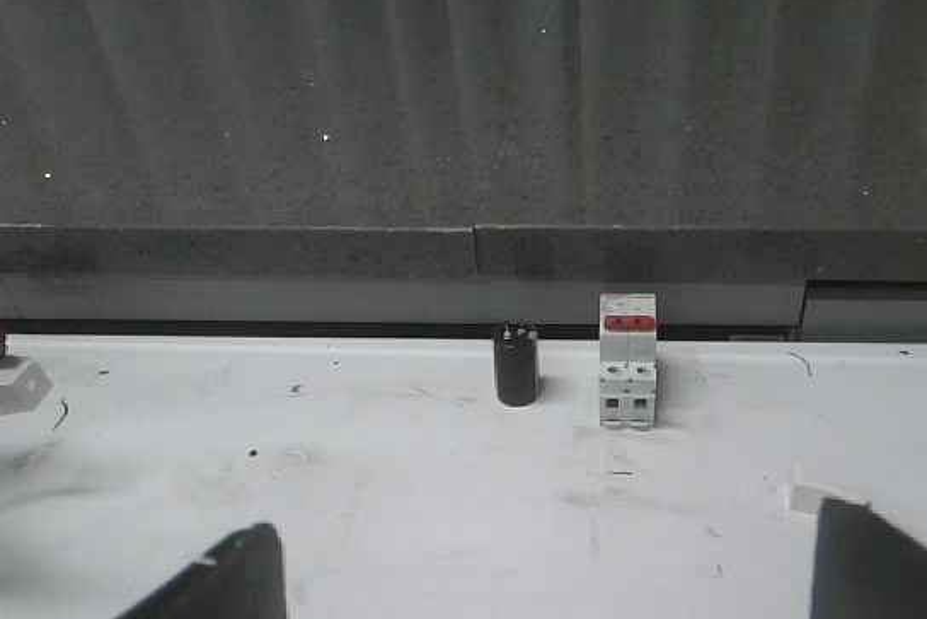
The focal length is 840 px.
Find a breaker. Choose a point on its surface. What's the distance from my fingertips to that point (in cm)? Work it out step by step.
Where the fingertips would meet: pixel (561, 584), depth ≈ 11.7 cm
Breaker: pixel (626, 321), depth ≈ 52.1 cm
Ahead = object depth - fingertip depth = 52.1 - 11.7 = 40.4 cm
Right of the fingertips ≈ 5.1 cm
Down from the fingertips ≈ -5.2 cm
Distance = sqrt(ahead^2 + right^2 + down^2) = sqrt(40.4^2 + 5.1^2 + (-5.2)^2) = 41.1 cm
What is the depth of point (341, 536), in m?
0.48
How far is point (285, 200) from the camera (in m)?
0.60
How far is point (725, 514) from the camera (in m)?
0.48
